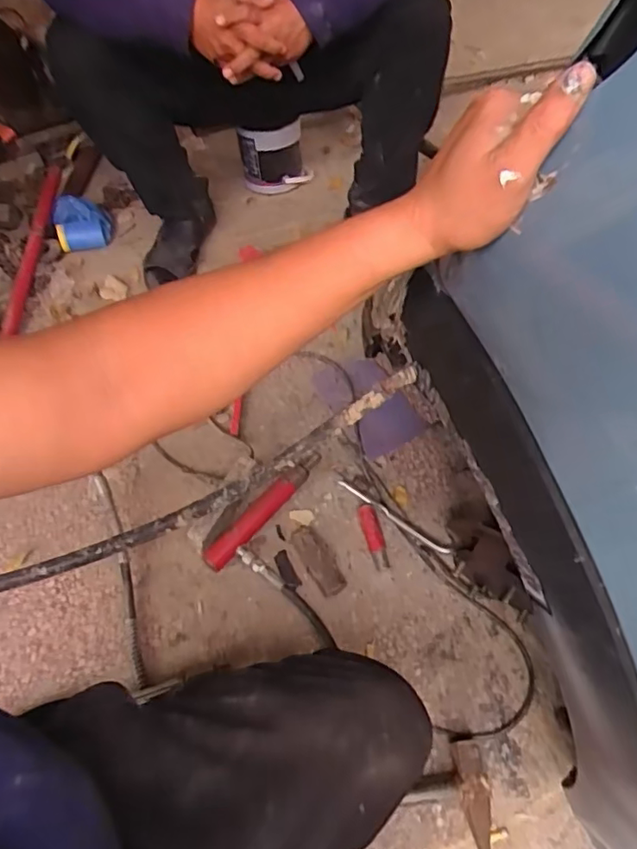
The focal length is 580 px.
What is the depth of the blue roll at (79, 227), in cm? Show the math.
Opposite edges: (52, 224), (113, 224)
Real size ≈ 14.1 cm
Apparent size = 113 − 52 = 61 px
Depth = focal length × real size / apparent size = 580 × 14.1 / 61 = 134.1 cm
